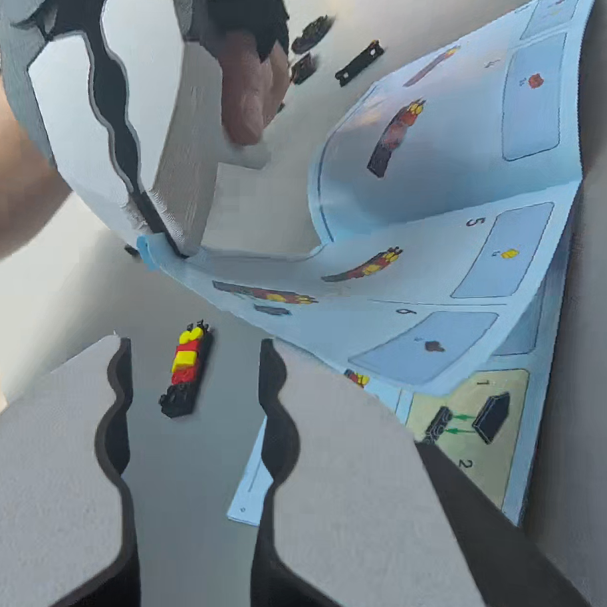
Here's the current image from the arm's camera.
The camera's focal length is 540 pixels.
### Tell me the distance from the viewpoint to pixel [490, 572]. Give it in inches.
Around 2.9 inches.

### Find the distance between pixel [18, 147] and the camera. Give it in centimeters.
The depth is 31.6 centimeters.

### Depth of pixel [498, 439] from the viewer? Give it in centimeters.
Looks like 16.3 centimeters.

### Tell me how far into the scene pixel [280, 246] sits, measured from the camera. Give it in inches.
Close to 11.6 inches.

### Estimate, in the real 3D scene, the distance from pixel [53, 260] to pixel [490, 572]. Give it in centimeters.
Close to 59.1 centimeters.

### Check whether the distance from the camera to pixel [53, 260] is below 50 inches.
Yes.

